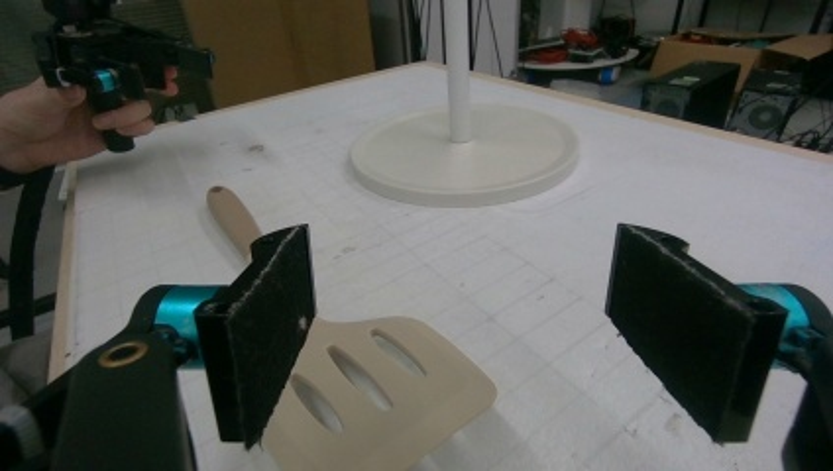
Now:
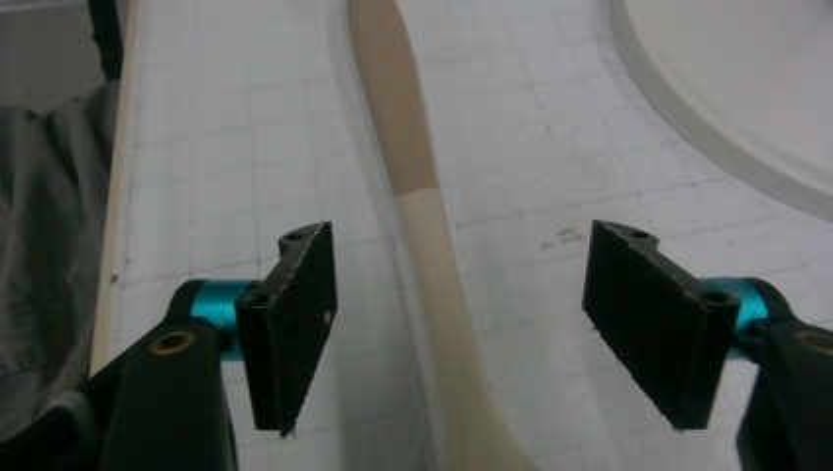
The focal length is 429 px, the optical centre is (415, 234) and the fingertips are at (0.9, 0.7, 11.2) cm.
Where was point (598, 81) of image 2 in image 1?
[352, 196]
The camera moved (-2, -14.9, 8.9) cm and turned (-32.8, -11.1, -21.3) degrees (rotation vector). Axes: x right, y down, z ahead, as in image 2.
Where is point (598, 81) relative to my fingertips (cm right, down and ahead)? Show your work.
In image 1: (352, 196)
Lens distortion: small
Corrected for the turn = (352, 196) rotated by (32.8, 11.1, 21.3) degrees = (508, -103)
Parallax in y = -103 - 81 = -184 px
Pixels from centre = -103 - 234 = -337 px
Depth = (focal length × move down - pixels from centre × move ahead) / parallax = (429 × (-14.9) - (-337) × 8.9) / (-184) = (-6392.1 - (-2999.3)) / (-184) = -3392.8 / (-184) = 18.4 cm
Right of the camera = (x - centre x) × depth / focal length = (598 - 415) × 18.4 / 429 = 7.8 cm
Down from the camera = (y - centre y) × depth / focal length = (81 - 234) × 18.4 / 429 = -6.6 cm
From the fingertips = (right, down, depth) - fingertips = (7.8, -6.6, 18.4) - (0.9, 0.7, 11.2) = (6.9, -7.3, 7.2) cm
Would the fingertips close on that exact spot? no
